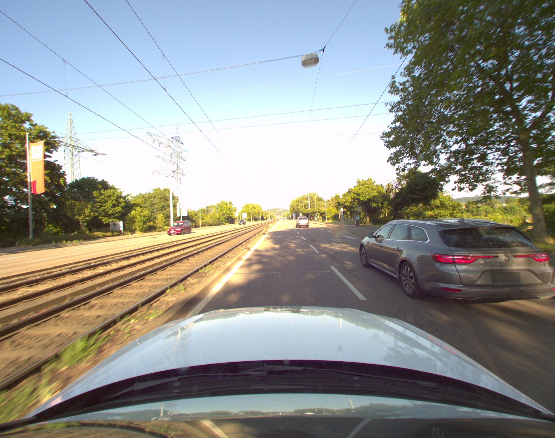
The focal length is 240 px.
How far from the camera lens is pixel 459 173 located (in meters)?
12.1

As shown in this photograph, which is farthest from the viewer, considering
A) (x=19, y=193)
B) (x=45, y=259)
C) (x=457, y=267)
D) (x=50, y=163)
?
(x=50, y=163)

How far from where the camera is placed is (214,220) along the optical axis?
76051 mm

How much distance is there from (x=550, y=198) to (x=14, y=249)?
44.9 metres

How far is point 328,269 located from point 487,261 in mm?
4311

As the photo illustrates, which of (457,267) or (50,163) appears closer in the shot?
(457,267)

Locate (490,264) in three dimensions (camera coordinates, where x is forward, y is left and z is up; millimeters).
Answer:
(2949, -2679, -568)

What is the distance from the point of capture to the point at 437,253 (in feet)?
12.0

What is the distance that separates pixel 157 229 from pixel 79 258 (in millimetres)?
30705

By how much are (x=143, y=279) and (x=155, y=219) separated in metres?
50.7

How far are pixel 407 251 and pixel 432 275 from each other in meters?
0.99

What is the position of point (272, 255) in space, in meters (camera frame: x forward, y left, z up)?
(9.87, 0.20, -1.51)

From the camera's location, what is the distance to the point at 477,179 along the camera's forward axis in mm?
11709

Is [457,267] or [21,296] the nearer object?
[457,267]

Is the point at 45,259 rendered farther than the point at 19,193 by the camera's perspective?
No

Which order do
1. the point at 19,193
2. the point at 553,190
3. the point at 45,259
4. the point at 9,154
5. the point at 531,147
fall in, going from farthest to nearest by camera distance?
1. the point at 19,193
2. the point at 9,154
3. the point at 553,190
4. the point at 45,259
5. the point at 531,147

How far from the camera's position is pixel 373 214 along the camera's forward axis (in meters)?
31.5

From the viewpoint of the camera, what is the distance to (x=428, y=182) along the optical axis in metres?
17.6

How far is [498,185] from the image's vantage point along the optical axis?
10.6 meters

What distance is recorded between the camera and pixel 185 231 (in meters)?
31.0

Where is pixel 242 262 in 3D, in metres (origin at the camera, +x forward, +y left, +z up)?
(8.66, 1.26, -1.56)

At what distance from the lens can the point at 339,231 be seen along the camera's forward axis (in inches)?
934

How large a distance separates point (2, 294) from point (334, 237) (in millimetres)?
16259
